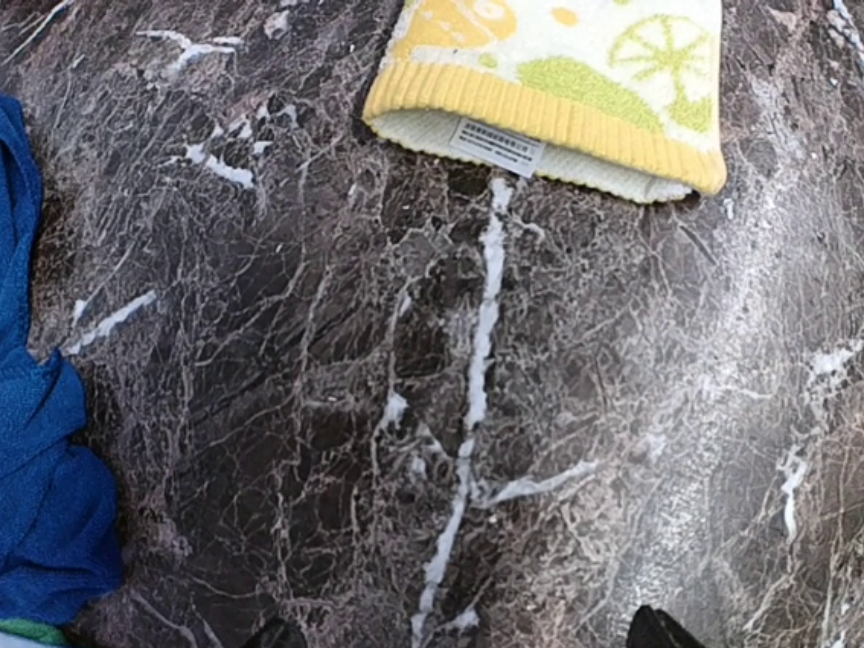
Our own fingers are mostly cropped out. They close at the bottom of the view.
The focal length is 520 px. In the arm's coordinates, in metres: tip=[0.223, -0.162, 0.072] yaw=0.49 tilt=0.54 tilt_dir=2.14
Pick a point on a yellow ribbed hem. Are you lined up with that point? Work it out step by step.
Yellow ribbed hem: at (406, 84)
Spot straight below the gripper: (478, 566)
Gap right in the image ≈ -0.017 m
Gap up in the image ≈ 0.145 m
Image right, in the arm's axes = (cos(yaw), sin(yaw)) = (cos(0.49), sin(0.49)) = (0.882, 0.471)
Image up, in the arm's axes = (-sin(yaw), cos(yaw)) = (-0.471, 0.882)
Move = gap right * image right + gap up * image up = -0.017 * (0.882, 0.471) + 0.145 * (-0.471, 0.882) = (-0.083, 0.120) m
New position = tip + move = (0.223, -0.162) + (-0.083, 0.120) = (0.140, -0.042) m
Length of the move = sqrt((-0.083)^2 + 0.120^2) = 0.146 m
Lined up (within 0.02 m)? 0.146 >= 0.02, so no
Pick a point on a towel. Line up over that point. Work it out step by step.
Towel: at (588, 92)
Spot straight below the gripper: (478, 566)
Gap right in the image ≈ 0.041 m
Gap up in the image ≈ 0.148 m
Image right, in the arm's axes = (cos(yaw), sin(yaw)) = (cos(0.49), sin(0.49)) = (0.882, 0.471)
Image up, in the arm's axes = (-sin(yaw), cos(yaw)) = (-0.471, 0.882)
Move = gap right * image right + gap up * image up = 0.041 * (0.882, 0.471) + 0.148 * (-0.471, 0.882) = (-0.034, 0.150) m
New position = tip + move = (0.223, -0.162) + (-0.034, 0.150) = (0.189, -0.012) m
Length of the move = sqrt((-0.034)^2 + 0.150^2) = 0.154 m
Already lined up (within 0.02 m)? 0.154 >= 0.02, so no
